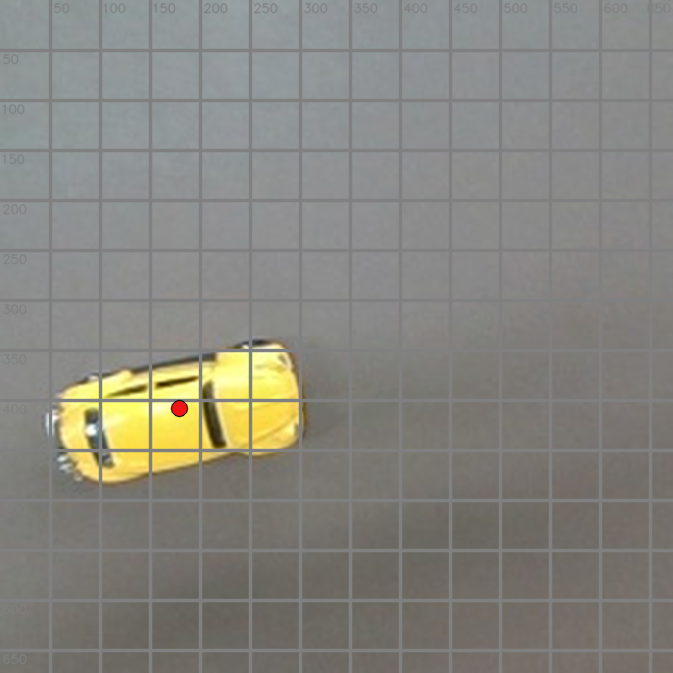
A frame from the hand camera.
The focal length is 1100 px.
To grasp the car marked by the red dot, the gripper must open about 4.4 centimetres.
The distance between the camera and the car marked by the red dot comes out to 46.3 centimetres.
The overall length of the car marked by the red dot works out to 11.0 centimetres.
